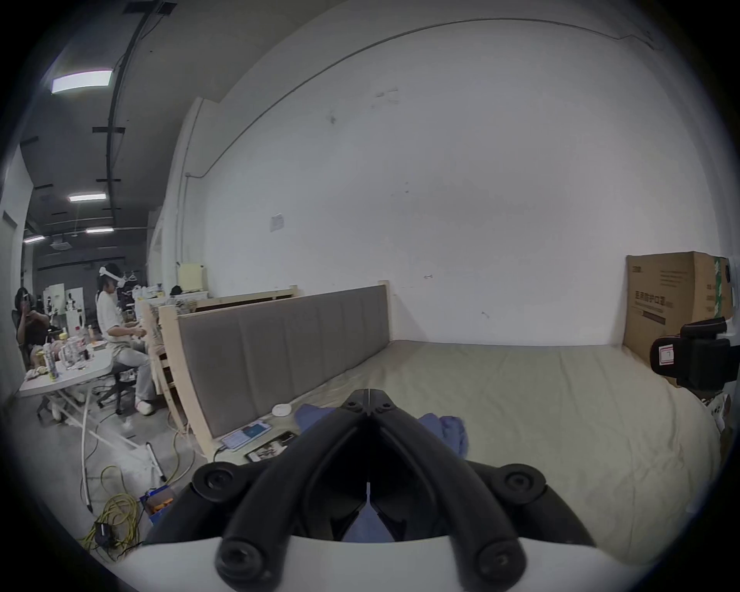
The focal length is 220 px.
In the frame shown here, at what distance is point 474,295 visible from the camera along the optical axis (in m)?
1.146

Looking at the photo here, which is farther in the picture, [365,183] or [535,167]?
[365,183]

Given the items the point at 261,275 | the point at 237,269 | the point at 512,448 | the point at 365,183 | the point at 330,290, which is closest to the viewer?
the point at 512,448

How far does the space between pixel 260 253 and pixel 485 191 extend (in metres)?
2.102

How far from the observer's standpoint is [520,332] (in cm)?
102.1

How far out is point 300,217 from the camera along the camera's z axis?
5.739 ft

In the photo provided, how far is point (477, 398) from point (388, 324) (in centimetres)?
80.4

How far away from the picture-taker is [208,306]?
111.1 centimetres

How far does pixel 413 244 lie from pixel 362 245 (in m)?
0.364

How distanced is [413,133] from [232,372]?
1616 mm

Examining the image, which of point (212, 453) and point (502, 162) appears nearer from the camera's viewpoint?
point (212, 453)

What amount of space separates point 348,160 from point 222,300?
4.412ft

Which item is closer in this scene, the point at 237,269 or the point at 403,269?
the point at 403,269

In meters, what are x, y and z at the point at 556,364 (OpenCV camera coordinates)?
(0.809, 0.294, 0.700)

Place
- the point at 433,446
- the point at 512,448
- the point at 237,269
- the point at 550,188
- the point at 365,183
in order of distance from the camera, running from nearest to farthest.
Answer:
1. the point at 433,446
2. the point at 512,448
3. the point at 550,188
4. the point at 365,183
5. the point at 237,269

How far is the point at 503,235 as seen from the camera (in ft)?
3.346

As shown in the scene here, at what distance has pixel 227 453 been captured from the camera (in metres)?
0.374

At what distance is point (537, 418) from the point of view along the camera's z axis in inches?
16.90

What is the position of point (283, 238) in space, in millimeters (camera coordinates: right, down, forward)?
(-813, -545, 1887)

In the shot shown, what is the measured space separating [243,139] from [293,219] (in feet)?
6.606

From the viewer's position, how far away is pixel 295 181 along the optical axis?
1756mm

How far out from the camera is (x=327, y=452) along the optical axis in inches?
2.44

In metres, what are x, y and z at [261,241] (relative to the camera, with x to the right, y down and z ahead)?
(-1.147, -0.581, 2.077)
